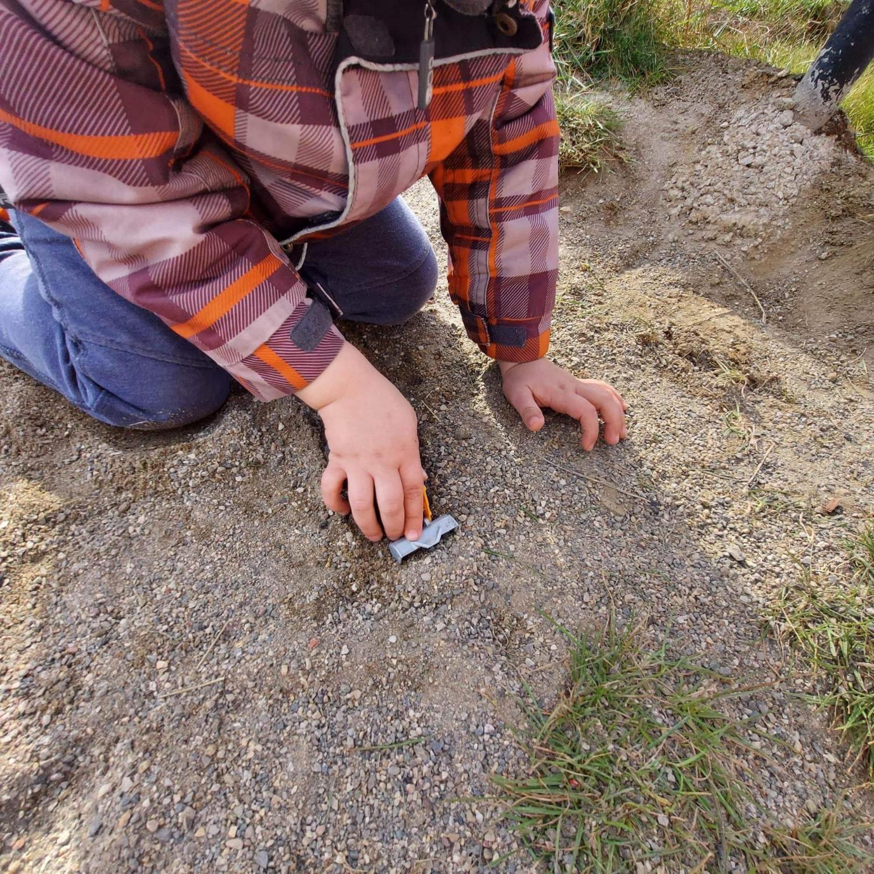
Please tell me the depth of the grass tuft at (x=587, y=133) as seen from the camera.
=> 37.7in
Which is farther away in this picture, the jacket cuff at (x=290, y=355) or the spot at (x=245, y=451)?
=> the spot at (x=245, y=451)
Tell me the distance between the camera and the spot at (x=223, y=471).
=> 24.4in
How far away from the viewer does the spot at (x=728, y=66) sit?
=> 38.0in
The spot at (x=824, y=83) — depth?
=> 31.7in
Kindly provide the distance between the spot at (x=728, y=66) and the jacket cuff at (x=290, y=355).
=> 30.3in
